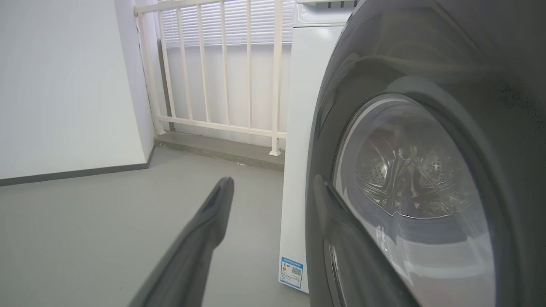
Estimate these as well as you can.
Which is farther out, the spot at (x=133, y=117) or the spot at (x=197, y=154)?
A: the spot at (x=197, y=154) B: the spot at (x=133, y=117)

A

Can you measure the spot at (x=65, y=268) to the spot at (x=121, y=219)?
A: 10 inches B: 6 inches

A

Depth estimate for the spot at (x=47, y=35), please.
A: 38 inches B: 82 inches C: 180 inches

A

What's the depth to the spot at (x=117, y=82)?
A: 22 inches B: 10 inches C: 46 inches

C

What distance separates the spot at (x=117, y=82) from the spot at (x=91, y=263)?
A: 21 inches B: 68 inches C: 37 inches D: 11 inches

C

